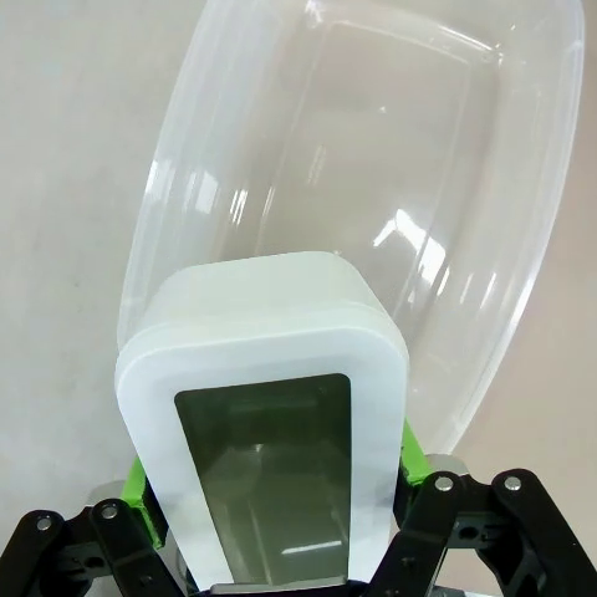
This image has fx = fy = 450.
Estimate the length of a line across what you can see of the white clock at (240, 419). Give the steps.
True size ≈ 7.0 cm
Opposite edges: (126, 423), (403, 415)
Size in the image = √((403 − 126)² + (423 − 415)²) = 277 px
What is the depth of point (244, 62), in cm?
26.6
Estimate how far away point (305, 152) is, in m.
0.315
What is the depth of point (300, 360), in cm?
10.0
